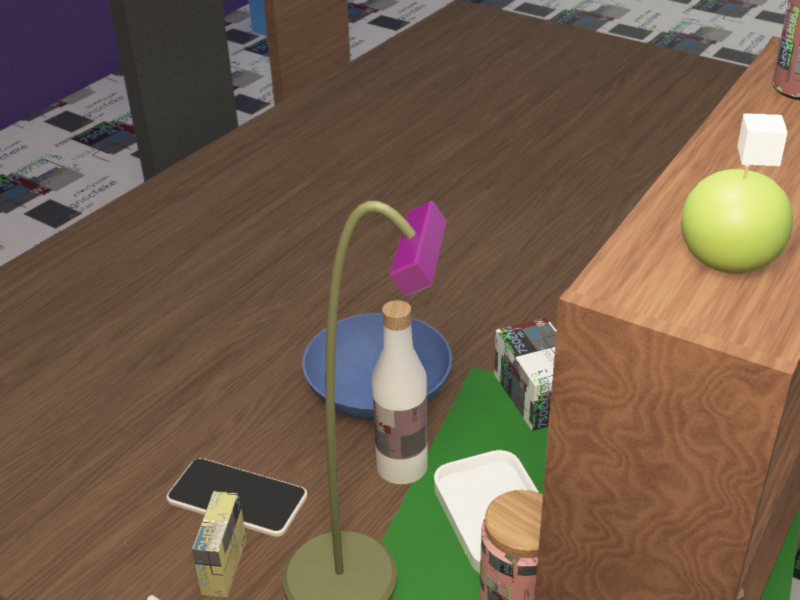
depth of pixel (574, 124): 6.3 feet.
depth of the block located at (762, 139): 2.7 feet.
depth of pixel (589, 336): 2.4 feet.
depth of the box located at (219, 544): 3.5 feet.
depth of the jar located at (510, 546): 3.1 feet.
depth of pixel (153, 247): 5.3 feet.
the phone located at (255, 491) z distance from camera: 3.9 feet.
